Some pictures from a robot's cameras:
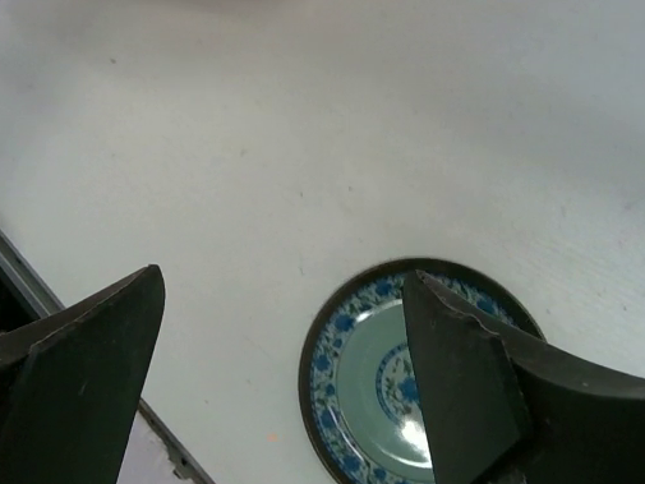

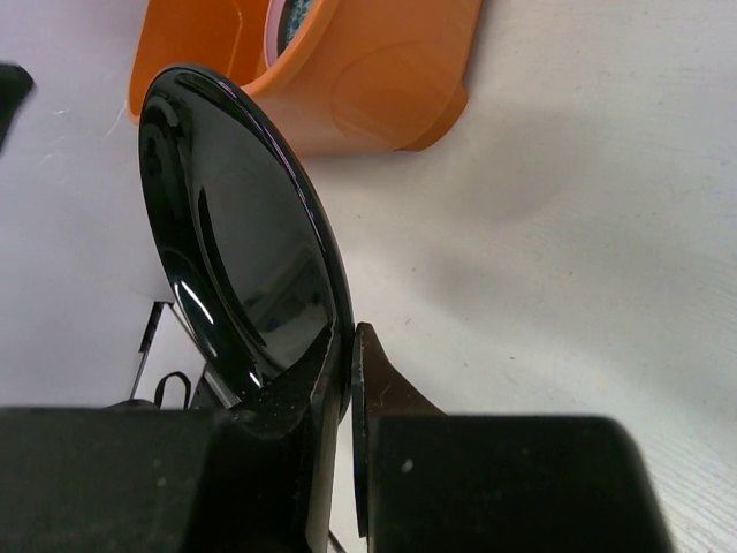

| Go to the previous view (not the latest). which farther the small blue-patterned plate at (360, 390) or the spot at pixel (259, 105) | spot at pixel (259, 105) |
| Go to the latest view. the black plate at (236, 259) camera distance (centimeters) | 20.2 |
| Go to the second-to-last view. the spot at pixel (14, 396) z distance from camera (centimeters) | 7.1 |
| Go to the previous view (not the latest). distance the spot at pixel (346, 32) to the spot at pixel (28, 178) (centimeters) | 35.4 |
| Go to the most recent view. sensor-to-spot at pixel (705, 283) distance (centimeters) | 24.2 |
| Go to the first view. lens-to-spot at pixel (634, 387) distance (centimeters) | 6.7 |
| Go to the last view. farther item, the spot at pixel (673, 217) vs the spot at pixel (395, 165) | spot at pixel (395, 165) |
